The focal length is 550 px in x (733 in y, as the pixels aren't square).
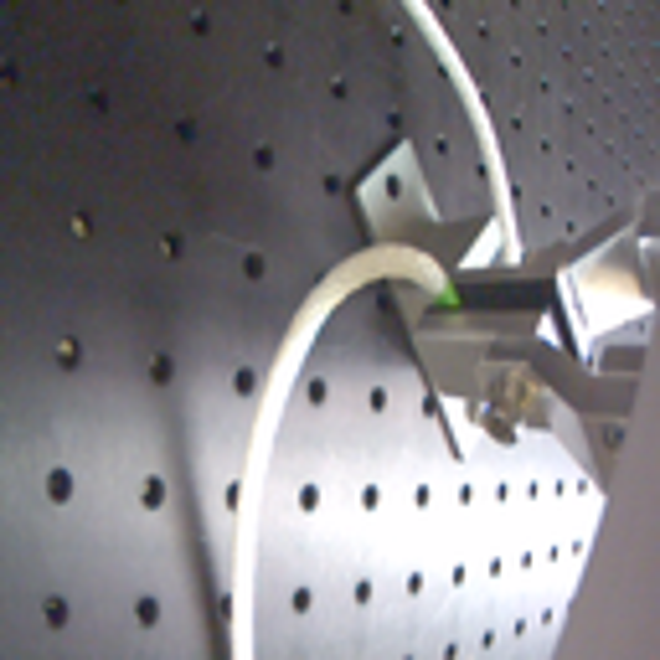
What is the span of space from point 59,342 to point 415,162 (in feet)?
0.407

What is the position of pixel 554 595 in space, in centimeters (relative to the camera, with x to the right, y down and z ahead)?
(11.3, 9.7, 24.6)

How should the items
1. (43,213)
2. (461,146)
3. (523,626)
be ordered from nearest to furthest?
(43,213) < (461,146) < (523,626)

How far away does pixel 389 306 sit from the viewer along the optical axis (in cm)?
18.4

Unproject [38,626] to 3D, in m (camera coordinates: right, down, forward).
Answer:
(-0.071, 0.054, 0.116)

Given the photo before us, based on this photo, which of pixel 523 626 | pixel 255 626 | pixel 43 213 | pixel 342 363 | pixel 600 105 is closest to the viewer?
pixel 43 213

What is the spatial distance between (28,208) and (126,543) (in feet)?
0.221

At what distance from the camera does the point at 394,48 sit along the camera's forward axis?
18.8cm

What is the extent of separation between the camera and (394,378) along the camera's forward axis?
184 millimetres

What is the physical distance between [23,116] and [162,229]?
42 millimetres

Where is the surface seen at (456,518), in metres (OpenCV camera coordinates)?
(0.050, 0.053, 0.202)

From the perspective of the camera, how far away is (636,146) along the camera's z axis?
1.041 feet

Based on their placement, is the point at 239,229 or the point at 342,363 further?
the point at 342,363

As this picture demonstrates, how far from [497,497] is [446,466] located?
0.041 m

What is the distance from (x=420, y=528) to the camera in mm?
191

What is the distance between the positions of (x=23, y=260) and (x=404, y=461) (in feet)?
0.425

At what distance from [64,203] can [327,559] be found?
4.31 inches

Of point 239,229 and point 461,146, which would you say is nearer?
point 239,229

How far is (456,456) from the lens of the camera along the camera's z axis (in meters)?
0.201

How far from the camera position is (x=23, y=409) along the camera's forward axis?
0.117m

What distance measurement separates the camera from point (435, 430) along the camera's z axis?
196mm

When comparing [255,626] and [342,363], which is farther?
[342,363]

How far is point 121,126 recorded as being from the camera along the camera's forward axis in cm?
13.2
